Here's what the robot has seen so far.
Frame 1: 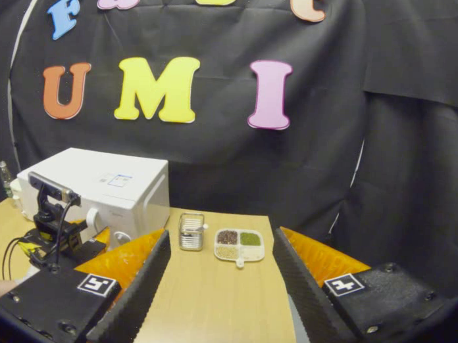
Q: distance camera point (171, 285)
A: 463 millimetres
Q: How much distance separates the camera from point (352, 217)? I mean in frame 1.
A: 849 millimetres
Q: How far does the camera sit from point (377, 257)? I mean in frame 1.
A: 608 millimetres
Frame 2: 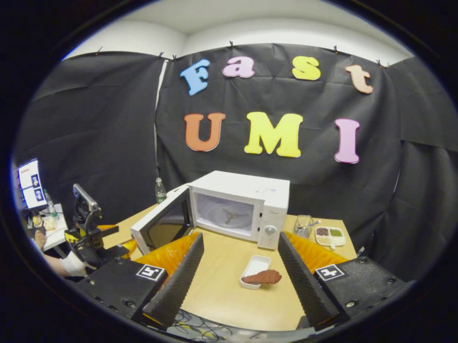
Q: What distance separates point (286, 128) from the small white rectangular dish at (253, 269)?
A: 888 millimetres
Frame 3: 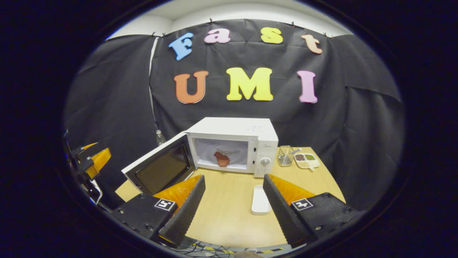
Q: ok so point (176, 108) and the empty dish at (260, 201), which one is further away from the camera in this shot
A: point (176, 108)
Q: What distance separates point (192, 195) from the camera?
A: 94 millimetres
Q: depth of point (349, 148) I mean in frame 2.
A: 710 millimetres
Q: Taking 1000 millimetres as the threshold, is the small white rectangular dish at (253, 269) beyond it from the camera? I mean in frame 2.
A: nope
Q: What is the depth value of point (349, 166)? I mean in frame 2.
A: 731 millimetres
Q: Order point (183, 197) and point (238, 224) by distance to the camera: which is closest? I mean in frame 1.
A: point (238, 224)
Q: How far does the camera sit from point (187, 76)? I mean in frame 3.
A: 846 millimetres
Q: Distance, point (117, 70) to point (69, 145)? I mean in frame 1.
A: 497 millimetres
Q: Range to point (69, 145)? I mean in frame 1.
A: 840 millimetres
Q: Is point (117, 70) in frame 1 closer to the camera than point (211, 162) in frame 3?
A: nope
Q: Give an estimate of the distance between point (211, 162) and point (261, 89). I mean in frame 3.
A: 714 millimetres
